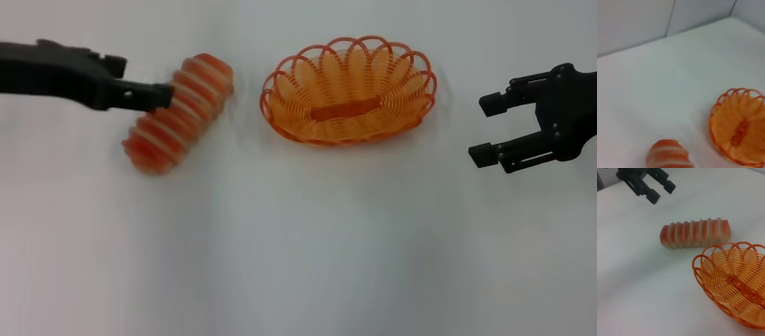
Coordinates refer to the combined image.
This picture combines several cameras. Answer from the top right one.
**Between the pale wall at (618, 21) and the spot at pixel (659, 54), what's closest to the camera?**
The pale wall at (618, 21)

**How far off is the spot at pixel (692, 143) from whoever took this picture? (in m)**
0.347 m

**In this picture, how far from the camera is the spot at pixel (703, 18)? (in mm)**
682 mm

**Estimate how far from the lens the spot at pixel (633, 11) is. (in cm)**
42.7 cm

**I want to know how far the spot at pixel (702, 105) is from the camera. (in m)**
0.418 m

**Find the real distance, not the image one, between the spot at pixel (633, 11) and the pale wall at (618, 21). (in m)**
0.038 m

